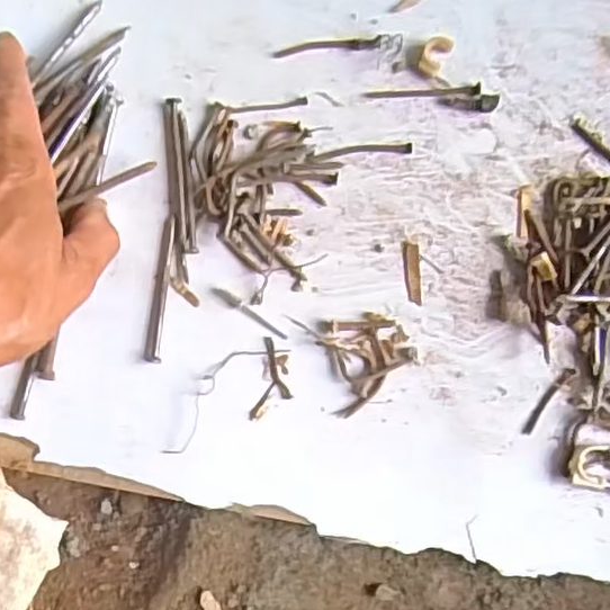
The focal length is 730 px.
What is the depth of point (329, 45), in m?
0.361
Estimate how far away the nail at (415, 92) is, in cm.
35.8
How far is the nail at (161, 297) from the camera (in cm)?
36.8
